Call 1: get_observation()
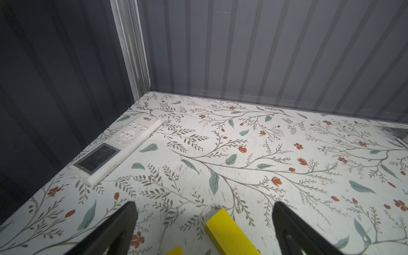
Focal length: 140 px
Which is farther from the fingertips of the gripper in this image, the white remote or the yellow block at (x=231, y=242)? white remote
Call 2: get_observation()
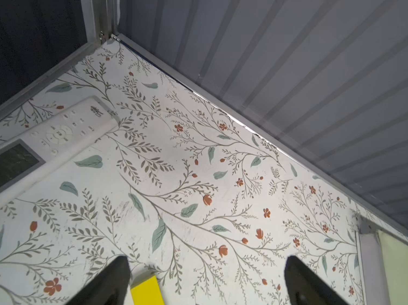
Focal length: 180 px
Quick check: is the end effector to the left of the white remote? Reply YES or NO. NO.
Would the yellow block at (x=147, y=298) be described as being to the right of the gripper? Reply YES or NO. NO.
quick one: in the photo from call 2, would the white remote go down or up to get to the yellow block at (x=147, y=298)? down
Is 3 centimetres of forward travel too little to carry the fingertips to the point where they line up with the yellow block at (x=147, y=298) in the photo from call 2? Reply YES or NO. YES.
